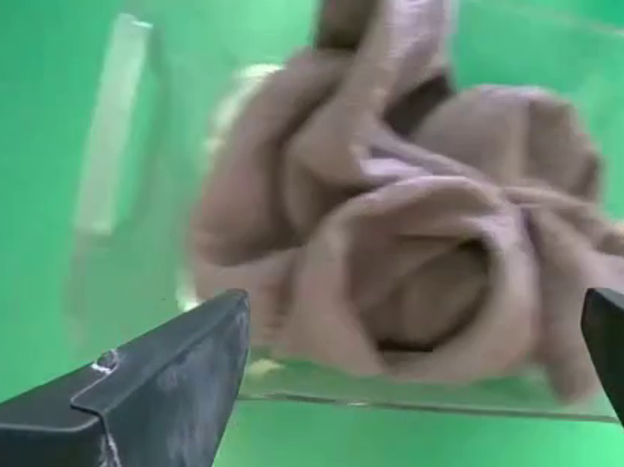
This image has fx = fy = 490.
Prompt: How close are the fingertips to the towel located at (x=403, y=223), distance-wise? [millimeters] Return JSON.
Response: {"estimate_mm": 63}

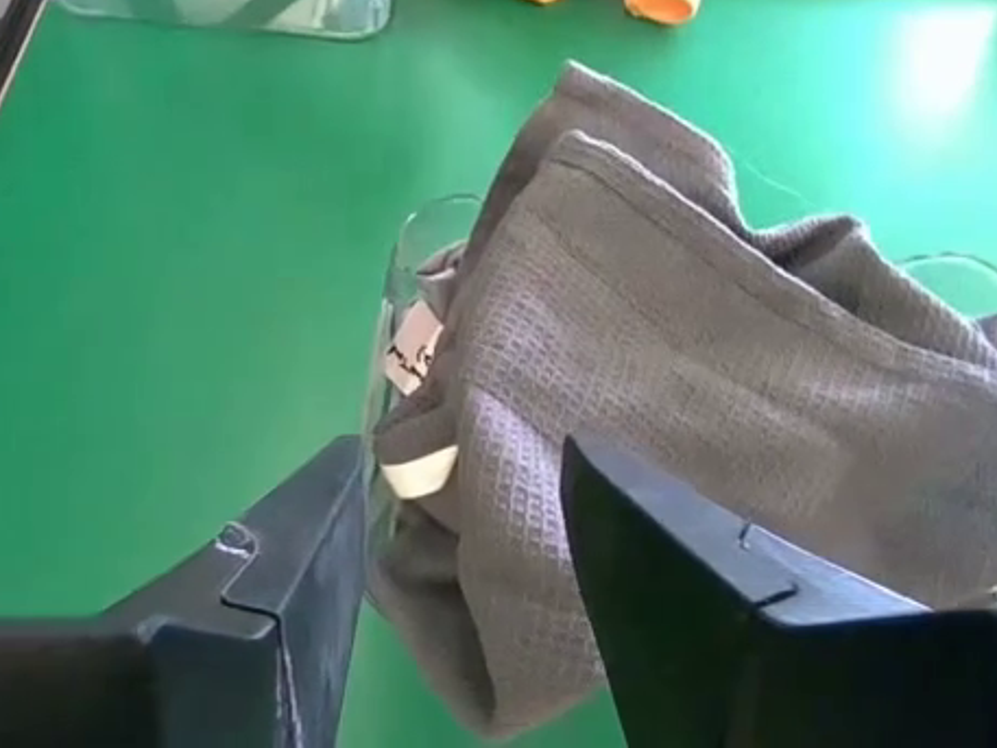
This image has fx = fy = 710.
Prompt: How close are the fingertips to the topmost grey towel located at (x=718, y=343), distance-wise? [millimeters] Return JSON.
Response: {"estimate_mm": 156}

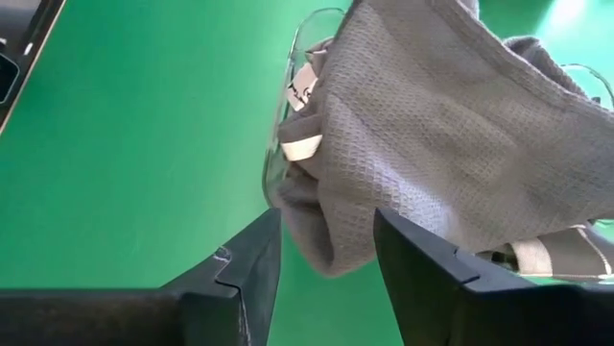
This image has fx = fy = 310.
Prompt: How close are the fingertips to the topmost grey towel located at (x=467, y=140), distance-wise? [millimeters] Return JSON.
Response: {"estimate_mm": 127}

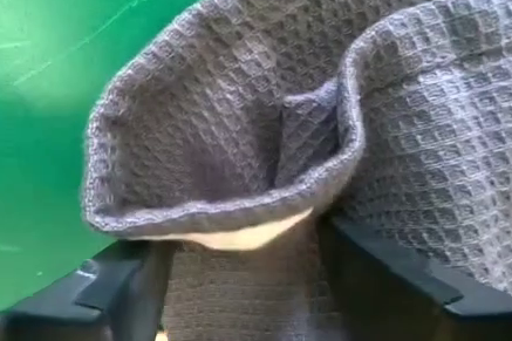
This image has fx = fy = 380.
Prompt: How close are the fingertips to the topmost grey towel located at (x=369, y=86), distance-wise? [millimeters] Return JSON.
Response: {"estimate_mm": 50}

